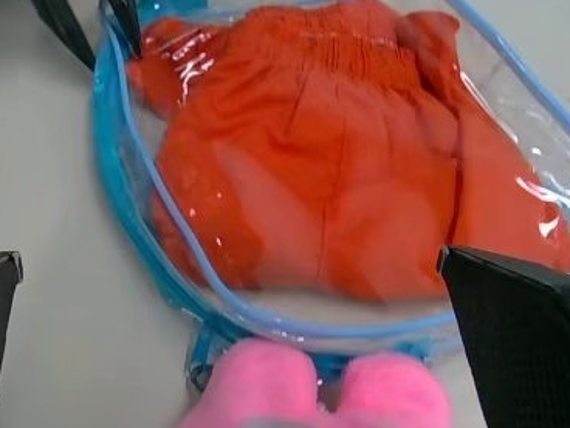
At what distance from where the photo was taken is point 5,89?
30.7 centimetres

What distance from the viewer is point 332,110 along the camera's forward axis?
282 millimetres

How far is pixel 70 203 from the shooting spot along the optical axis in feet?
0.860

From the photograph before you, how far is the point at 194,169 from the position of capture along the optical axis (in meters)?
0.257

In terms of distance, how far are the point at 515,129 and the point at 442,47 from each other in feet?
0.211

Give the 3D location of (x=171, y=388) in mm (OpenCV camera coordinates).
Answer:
(-41, 62, 214)

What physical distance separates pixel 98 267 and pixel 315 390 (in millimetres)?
106

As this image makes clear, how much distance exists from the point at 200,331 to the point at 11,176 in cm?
11.9

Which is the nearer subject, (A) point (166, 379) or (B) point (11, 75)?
(A) point (166, 379)

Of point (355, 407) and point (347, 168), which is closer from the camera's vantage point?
point (355, 407)

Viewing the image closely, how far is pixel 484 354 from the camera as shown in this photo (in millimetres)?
93

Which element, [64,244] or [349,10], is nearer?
[64,244]

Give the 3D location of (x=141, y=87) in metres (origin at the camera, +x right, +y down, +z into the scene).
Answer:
(-0.073, -0.064, 0.303)

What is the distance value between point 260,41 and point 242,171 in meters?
0.086

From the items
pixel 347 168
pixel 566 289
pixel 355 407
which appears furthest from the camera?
pixel 347 168

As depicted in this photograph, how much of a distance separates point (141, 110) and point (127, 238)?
0.081 metres

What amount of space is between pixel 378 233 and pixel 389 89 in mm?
88

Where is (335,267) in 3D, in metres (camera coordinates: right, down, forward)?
(0.019, 0.021, 0.244)

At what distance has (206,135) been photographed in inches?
10.63

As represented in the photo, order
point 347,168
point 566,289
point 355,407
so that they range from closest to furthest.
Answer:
point 566,289 → point 355,407 → point 347,168

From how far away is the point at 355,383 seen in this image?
18.8cm

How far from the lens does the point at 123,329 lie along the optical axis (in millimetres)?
227

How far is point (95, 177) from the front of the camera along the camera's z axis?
0.274m
